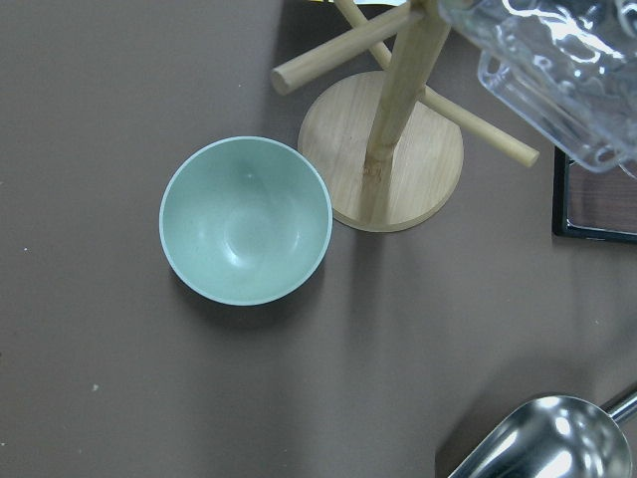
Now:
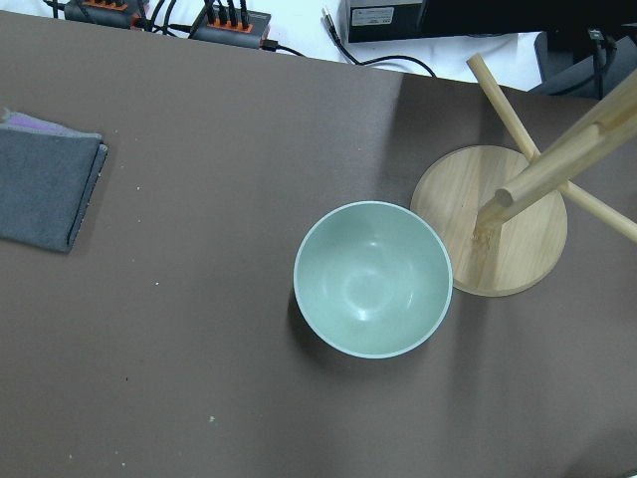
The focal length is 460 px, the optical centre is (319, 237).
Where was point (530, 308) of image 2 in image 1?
[428, 240]
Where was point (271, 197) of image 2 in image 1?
[146, 146]
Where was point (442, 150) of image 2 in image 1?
[329, 81]
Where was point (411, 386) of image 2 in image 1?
[306, 333]
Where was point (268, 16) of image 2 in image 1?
out of view
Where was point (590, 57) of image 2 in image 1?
out of view
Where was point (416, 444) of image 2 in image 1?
[314, 392]
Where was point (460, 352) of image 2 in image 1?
[356, 292]
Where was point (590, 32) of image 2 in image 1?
out of view
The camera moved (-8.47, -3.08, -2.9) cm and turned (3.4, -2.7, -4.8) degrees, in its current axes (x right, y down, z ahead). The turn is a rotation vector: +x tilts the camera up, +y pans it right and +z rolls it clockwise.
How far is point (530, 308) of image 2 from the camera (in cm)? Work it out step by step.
In image 1: (428, 240)
Lens distortion: small
With the camera's turn undone = (428, 240) rotated by (-3.4, 2.7, 4.8) degrees = (450, 278)
Shift in x = 450 - 530 = -80 px
Pixels from centre = 450 - 319 = 131 px
Depth = (focal length · move right - pixels from centre · move ahead) / shift = (460 · (-8.47) - 131 · (-2.9)) / (-80) = (-3896.2 - (-379.9)) / (-80) = -3516.3 / (-80) = 44.0 cm
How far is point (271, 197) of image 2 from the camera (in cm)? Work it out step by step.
In image 1: (146, 146)
Lens distortion: small
With the camera's turn undone = (146, 146) rotated by (-3.4, 2.7, 4.8) degrees = (179, 162)
Shift in x = 179 - 271 = -92 px
Pixels from centre = 179 - 319 = -140 px
Depth = (focal length · move right - pixels from centre · move ahead) / shift = (460 · (-8.47) - (-140) · (-2.9)) / (-92) = (-3896.2 - 406) / (-92) = -4302.2 / (-92) = 46.8 cm
